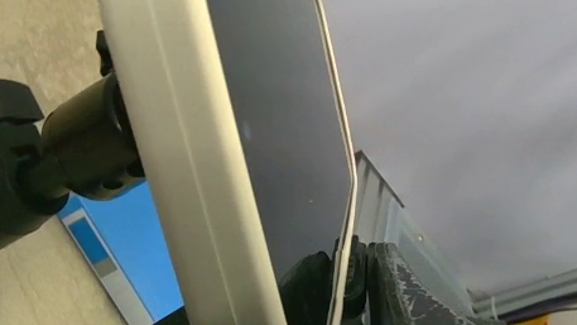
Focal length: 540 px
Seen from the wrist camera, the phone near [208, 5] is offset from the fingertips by 11 mm left.
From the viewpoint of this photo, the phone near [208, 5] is 70 mm away.
